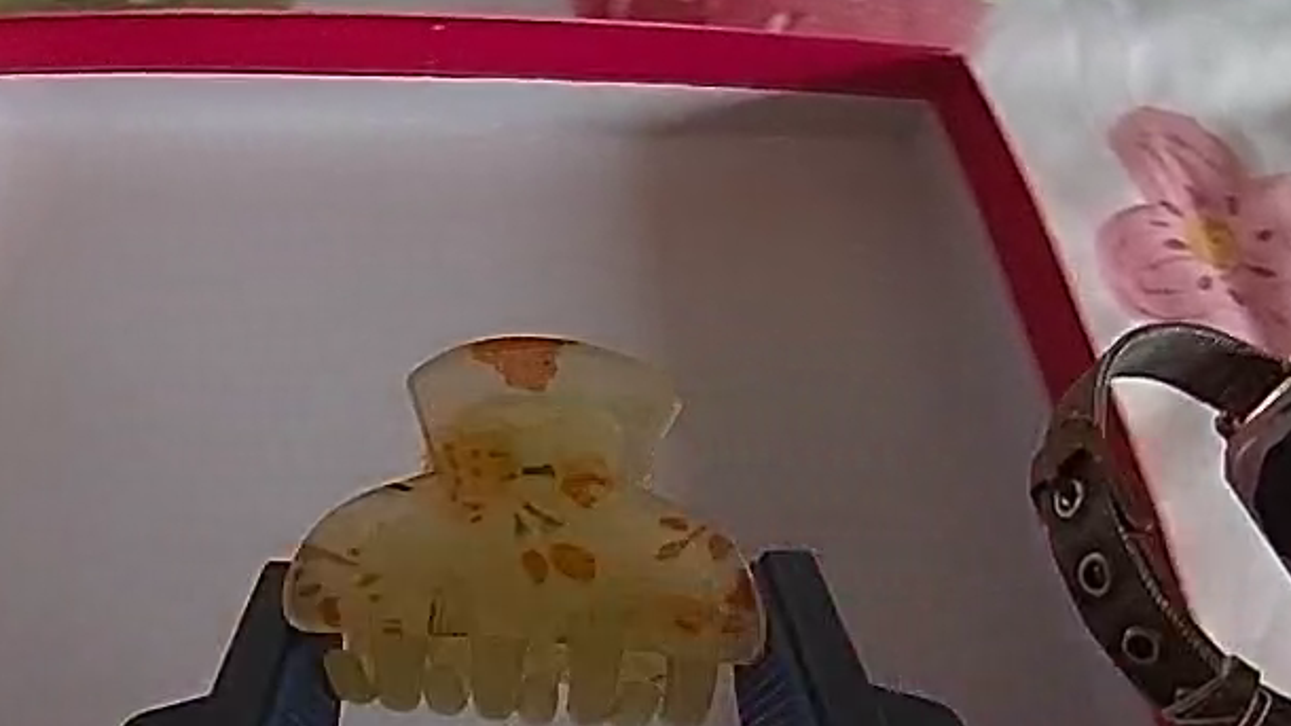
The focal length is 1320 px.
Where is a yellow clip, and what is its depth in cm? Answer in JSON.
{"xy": [523, 574], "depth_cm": 11.7}
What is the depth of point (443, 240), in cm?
25.0
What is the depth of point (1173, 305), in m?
0.28
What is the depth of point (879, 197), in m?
0.27
